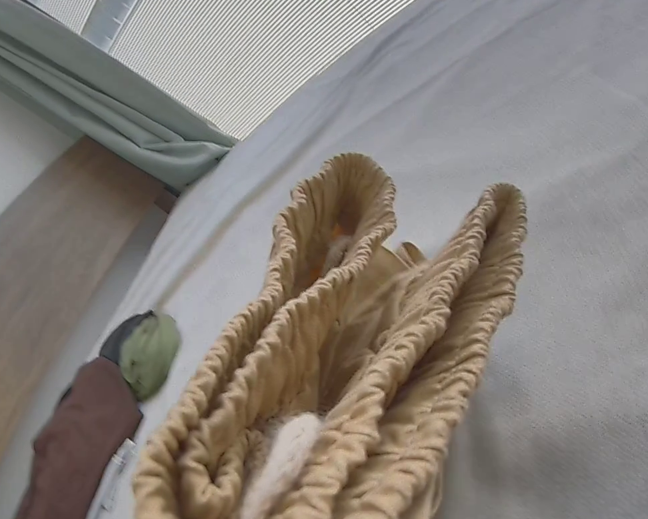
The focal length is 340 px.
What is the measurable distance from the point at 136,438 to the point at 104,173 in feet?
3.71

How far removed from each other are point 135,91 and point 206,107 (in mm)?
256

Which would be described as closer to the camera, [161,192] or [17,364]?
[17,364]

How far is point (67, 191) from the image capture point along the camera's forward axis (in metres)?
0.98

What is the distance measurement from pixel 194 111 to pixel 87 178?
459 mm

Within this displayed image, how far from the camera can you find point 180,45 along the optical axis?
102.4 cm

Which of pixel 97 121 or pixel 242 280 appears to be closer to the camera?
pixel 242 280

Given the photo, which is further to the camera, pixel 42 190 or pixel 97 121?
pixel 97 121

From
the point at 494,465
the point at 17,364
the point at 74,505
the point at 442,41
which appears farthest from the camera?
the point at 17,364

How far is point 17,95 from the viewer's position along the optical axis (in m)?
0.98

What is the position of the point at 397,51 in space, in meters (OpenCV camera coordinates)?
(0.138, -0.361, 0.584)

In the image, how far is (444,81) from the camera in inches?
14.73

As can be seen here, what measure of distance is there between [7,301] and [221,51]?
1016 millimetres

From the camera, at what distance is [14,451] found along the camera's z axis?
1.754 ft

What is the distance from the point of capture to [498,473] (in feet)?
0.38

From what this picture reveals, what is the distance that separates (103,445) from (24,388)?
0.58 m

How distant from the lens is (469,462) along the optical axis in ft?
0.41

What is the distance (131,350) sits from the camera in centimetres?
41.8

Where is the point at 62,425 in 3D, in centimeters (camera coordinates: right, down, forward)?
(-36.9, 22.8, 36.0)

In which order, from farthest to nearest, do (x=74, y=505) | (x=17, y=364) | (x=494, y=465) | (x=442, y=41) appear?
(x=17, y=364), (x=442, y=41), (x=74, y=505), (x=494, y=465)

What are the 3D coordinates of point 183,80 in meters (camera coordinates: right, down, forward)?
(-0.451, -0.644, 1.102)

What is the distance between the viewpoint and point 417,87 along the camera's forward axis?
0.41 meters

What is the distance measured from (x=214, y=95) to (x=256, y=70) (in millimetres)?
173
